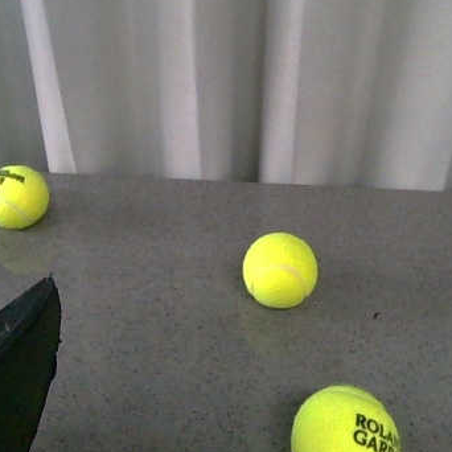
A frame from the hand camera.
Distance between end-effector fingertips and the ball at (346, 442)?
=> 0.250 meters
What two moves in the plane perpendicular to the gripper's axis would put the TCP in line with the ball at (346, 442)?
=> 0.061 meters right, then 0.215 meters down
